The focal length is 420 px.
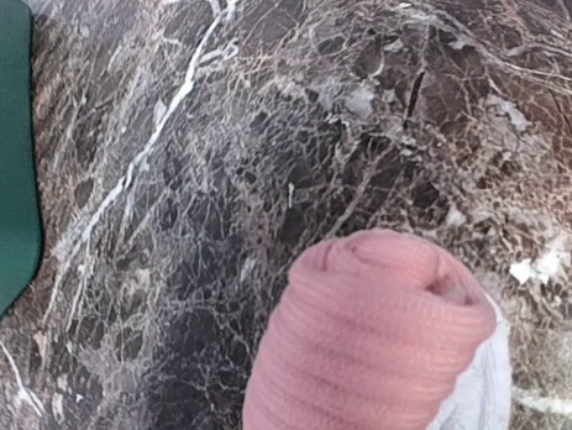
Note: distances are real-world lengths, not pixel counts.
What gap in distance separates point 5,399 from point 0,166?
0.14 m

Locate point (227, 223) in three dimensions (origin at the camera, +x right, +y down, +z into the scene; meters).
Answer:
(-0.021, 0.003, 0.153)

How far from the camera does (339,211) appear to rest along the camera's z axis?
0.13 metres

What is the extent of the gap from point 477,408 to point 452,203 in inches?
2.33

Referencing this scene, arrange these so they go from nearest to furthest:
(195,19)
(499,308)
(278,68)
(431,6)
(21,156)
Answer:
(499,308), (431,6), (278,68), (195,19), (21,156)

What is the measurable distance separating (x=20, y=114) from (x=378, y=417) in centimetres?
28.3

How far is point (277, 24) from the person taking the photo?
0.17m

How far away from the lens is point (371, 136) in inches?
5.29

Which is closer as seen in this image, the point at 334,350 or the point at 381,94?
the point at 334,350

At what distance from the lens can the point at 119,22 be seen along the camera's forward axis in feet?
0.75

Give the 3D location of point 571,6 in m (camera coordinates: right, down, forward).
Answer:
(0.096, -0.074, 0.111)

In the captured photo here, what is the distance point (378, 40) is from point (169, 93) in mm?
97

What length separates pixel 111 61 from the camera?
0.719 feet

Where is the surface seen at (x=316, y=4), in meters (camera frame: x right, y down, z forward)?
(0.011, -0.086, 0.159)

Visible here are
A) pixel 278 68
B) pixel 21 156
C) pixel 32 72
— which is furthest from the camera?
pixel 32 72

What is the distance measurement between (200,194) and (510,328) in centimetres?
11.9

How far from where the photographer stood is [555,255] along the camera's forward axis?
0.328ft

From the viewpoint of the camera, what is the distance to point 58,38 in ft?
0.88

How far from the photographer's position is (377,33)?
0.467 feet

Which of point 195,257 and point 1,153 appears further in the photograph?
point 1,153

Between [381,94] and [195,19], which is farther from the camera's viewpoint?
[195,19]

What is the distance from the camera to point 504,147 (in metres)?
0.11

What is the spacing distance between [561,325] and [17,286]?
0.819 ft
